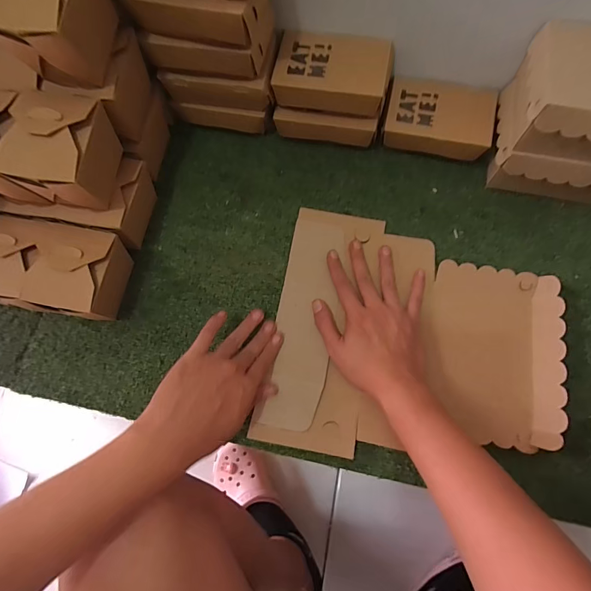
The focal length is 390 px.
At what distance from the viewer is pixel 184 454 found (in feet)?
1.127

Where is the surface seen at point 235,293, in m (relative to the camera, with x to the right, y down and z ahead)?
(-0.080, -0.003, 0.521)

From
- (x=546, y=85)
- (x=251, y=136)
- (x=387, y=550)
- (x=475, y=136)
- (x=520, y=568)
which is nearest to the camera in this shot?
(x=520, y=568)

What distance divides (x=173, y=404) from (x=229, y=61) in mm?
404

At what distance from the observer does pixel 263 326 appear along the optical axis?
1.624ft

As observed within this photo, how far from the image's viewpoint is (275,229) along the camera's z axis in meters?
0.548

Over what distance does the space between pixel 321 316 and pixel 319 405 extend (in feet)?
0.351

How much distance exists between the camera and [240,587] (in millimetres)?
410

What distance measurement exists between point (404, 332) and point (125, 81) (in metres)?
0.432

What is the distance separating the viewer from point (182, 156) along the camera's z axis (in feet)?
1.944

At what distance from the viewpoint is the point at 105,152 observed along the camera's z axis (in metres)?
0.440

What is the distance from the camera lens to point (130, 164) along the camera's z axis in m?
0.499

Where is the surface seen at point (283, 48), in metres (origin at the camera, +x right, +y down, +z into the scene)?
(-0.015, -0.326, 0.519)

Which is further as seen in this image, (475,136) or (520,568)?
(475,136)

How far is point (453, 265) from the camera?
1.682 feet

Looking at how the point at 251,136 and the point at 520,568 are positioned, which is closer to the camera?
the point at 520,568

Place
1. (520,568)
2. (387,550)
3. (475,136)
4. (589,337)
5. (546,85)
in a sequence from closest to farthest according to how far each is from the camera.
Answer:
(520,568) → (546,85) → (589,337) → (475,136) → (387,550)

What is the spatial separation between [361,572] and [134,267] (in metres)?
0.711

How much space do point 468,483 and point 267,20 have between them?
21.73 inches

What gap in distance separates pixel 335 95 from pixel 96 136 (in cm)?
29.2

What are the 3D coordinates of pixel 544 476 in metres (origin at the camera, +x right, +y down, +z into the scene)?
(0.278, 0.202, 0.438)

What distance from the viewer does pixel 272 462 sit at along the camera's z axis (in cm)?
81.9

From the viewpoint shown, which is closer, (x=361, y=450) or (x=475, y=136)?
(x=361, y=450)
